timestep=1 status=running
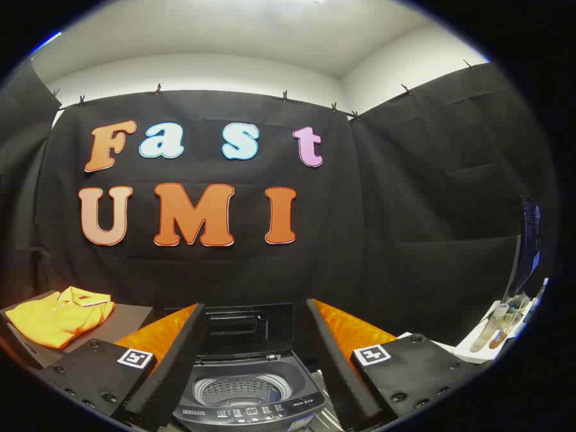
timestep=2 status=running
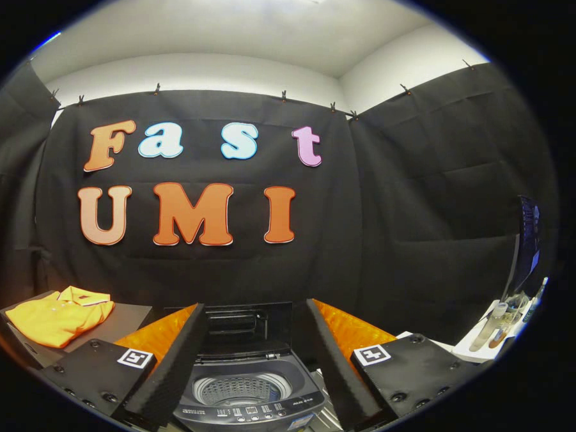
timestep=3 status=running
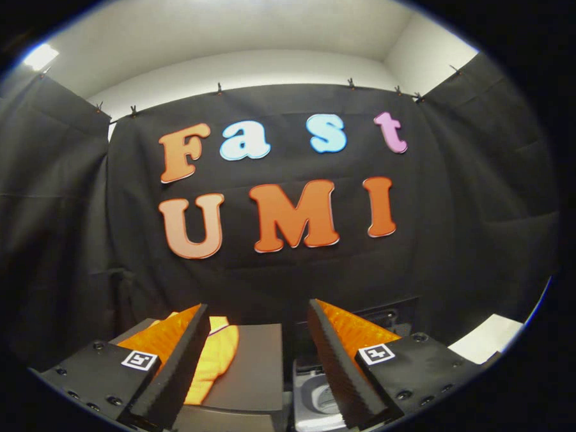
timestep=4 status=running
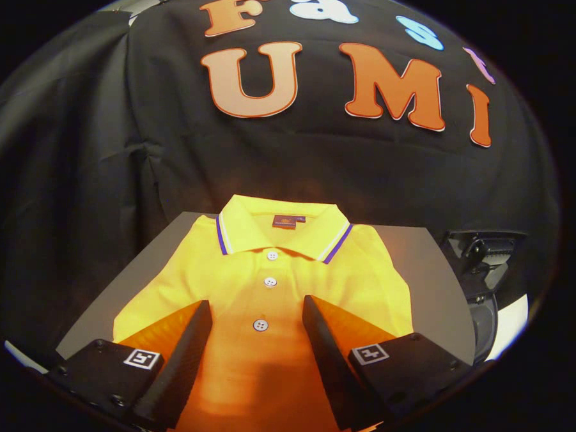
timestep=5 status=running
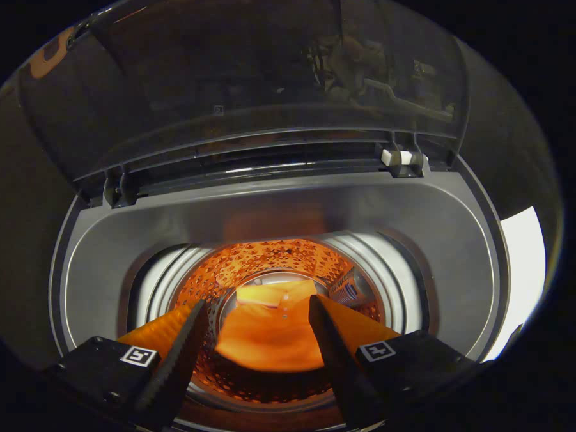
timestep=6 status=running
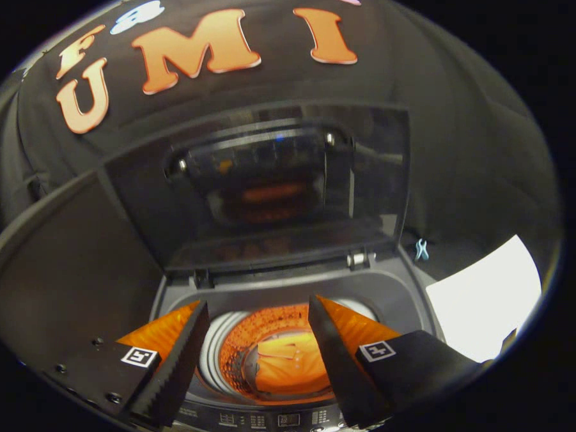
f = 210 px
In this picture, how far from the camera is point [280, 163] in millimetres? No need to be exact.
258 mm
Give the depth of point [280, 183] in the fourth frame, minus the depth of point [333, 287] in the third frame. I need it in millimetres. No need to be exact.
-177 mm
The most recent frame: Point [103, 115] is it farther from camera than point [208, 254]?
yes
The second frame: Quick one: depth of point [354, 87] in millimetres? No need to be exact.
1432 mm
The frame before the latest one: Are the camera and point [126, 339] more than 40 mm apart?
yes
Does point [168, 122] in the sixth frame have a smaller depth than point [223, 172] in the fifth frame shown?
no
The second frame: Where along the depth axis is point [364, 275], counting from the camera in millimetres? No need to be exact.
1180 mm
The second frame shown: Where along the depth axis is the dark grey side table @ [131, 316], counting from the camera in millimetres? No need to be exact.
356 mm
